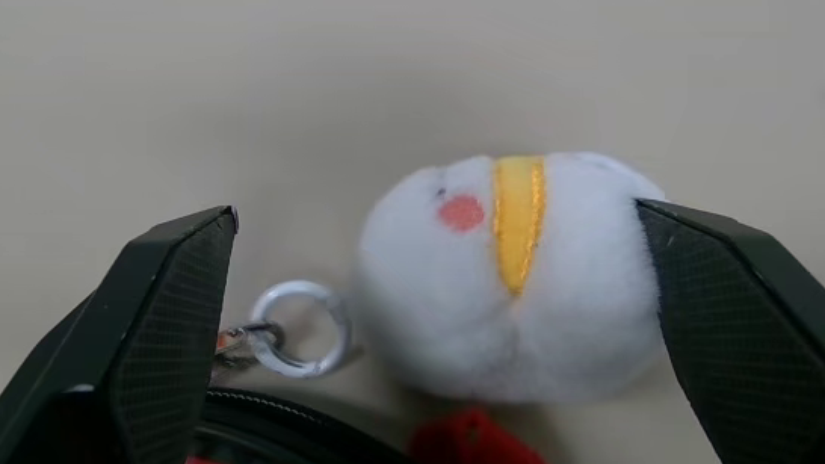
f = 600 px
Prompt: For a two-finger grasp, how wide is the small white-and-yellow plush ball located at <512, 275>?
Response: 1.9 inches.

